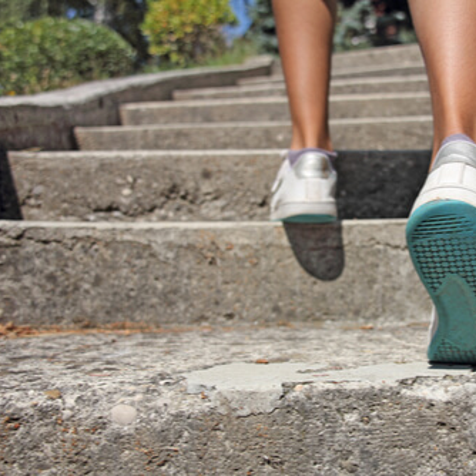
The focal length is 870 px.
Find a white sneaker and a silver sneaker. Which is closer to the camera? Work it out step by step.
White sneaker: pixel (469, 261), depth ≈ 76.7 cm
Silver sneaker: pixel (305, 190), depth ≈ 104.7 cm
Comparison: 76.7 < 104.7
Answer: white sneaker
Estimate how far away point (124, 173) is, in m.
1.310
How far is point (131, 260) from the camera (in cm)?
110.8
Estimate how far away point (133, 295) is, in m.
1.102
